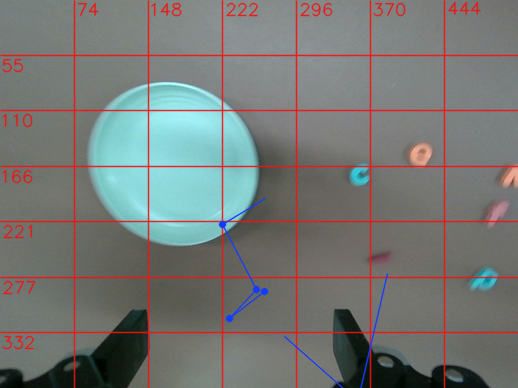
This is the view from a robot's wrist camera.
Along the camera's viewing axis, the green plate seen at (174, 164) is 38.8 centimetres out.
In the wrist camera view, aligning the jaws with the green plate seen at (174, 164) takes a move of 9.8 centimetres left and 8.3 centimetres up.
